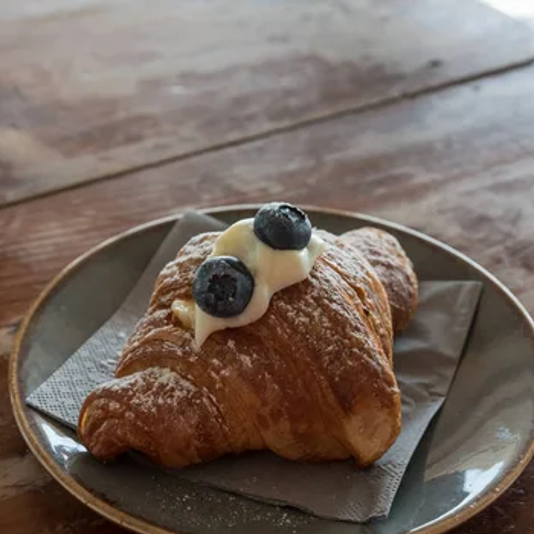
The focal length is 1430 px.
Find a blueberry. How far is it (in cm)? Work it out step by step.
Position in the image: (223, 286)
Opposite edges: (218, 316), (228, 257)
Size in the image = sqrt((228 - 218)^2 + (316 - 257)^2) = 60 px
Real size: about 2.1 cm
Depth = focal length * real size / size in the image = 1430 * 2.1 / 60 = 50.0 cm
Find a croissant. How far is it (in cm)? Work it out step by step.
Position in the image: (264, 365)
Opposite edges: (78, 429), (414, 310)
Size in the image = sqrt((414 - 78)^2 + (429 - 310)^2) = 356 px
Real size: about 12.5 cm
Depth = focal length * real size / size in the image = 1430 * 12.5 / 356 = 50.2 cm
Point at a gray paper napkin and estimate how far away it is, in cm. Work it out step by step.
Position in the image: (267, 469)
Opposite edges: (35, 389), (438, 408)
Size in the image = sqrt((438 - 35)^2 + (408 - 389)^2) = 403 px
Real size: about 15.0 cm
Depth = focal length * real size / size in the image = 1430 * 15.0 / 403 = 53.2 cm
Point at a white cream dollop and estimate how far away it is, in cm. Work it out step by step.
Position in the image: (260, 269)
Opposite edges: (185, 325), (315, 232)
Size in the image = sqrt((315 - 185)^2 + (325 - 232)^2) = 160 px
Real size: about 5.7 cm
Depth = focal length * real size / size in the image = 1430 * 5.7 / 160 = 50.9 cm
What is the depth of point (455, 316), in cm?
57.4
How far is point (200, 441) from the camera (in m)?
0.497
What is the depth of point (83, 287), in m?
0.577
